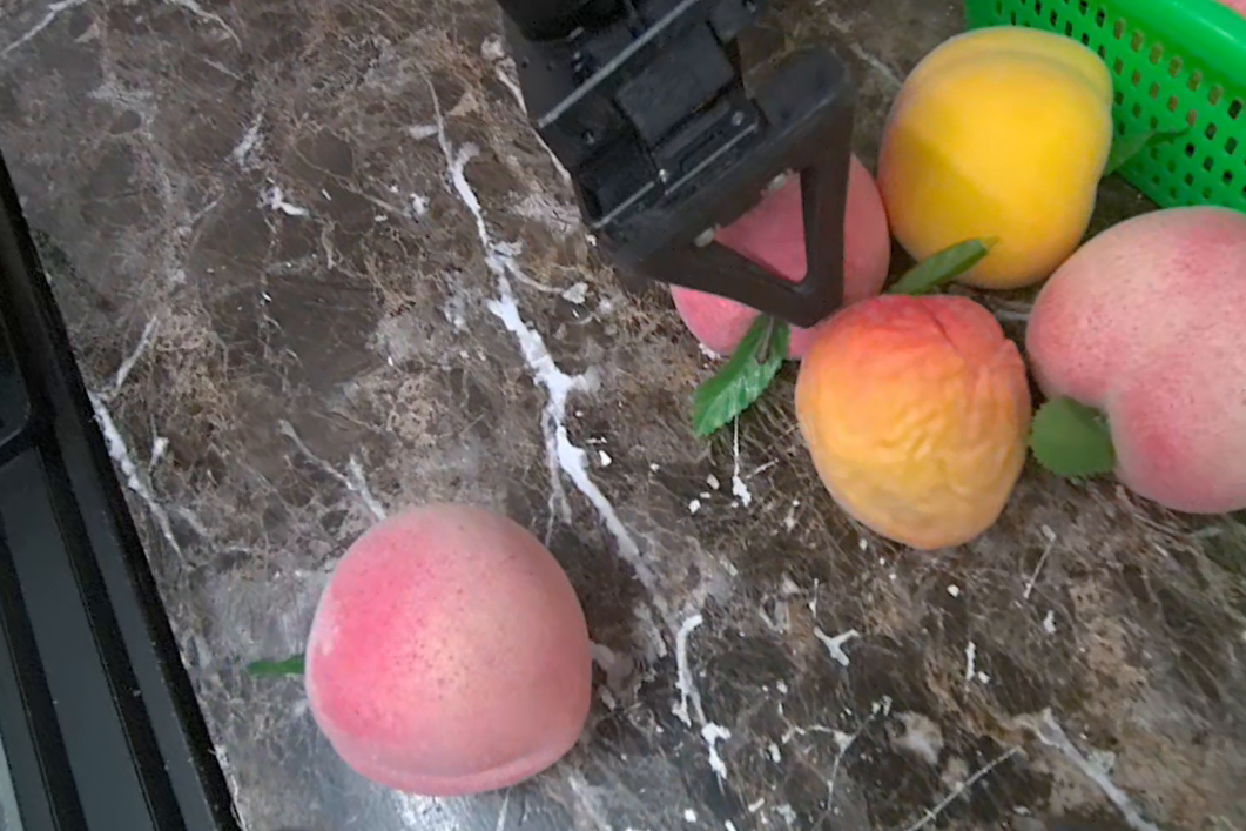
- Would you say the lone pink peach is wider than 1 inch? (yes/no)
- yes
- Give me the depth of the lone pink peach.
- 7.9 inches
